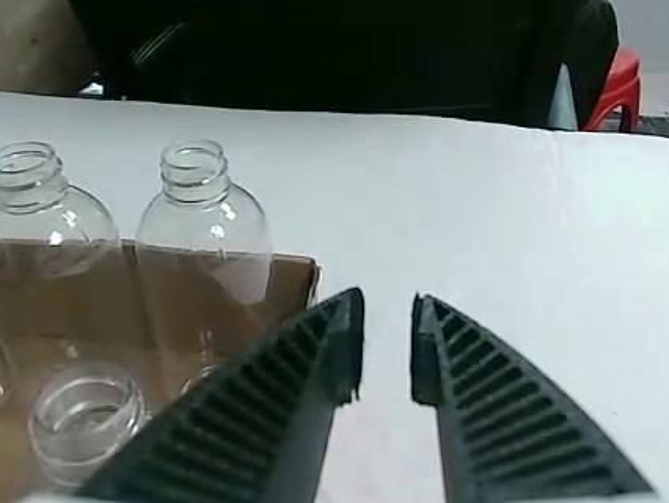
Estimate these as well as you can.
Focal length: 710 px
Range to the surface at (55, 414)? 142 millimeters.
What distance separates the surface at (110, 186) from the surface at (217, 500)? 351 millimeters.
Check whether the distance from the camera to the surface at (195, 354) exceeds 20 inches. No.
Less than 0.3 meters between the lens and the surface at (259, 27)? No.
